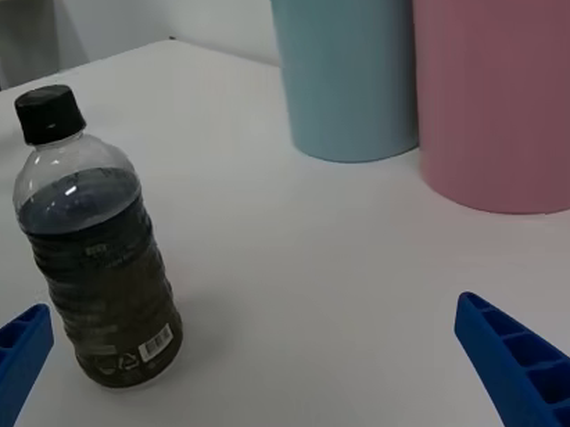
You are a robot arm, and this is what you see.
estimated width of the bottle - 7cm
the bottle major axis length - 18cm
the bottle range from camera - 28cm
